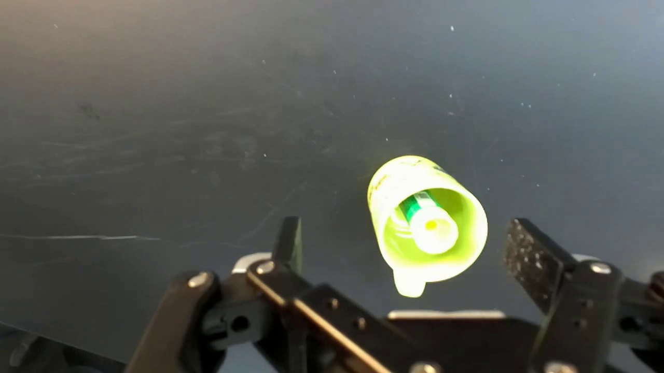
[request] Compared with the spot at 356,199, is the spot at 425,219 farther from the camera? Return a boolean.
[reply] False
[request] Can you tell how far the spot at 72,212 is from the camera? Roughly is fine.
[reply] 39 cm.
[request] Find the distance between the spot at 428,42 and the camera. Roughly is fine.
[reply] 35 cm.
